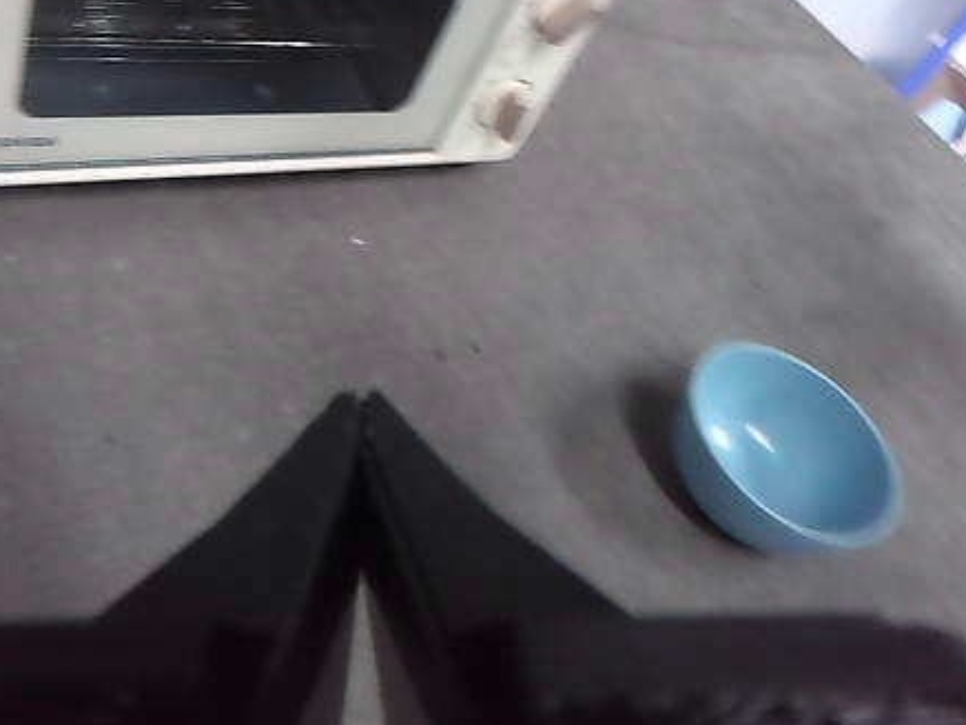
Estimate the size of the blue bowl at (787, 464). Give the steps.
True size ≈ 12.0 cm
Edge pixels: (676, 446), (887, 446)
Size in pixels = 887 - 676 = 211 px
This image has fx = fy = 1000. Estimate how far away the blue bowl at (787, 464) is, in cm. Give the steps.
Distance from the camera = focal length * true size / size in pixels = 1000 * 12.0 / 211 = 56.9 cm
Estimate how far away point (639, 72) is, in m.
0.838
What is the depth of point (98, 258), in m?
0.527
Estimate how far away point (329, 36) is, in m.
0.523
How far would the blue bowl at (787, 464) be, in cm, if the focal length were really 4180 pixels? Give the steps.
Distance from the camera = focal length * true size / size in pixels = 4180 * 12.0 / 211 = 237.7 cm
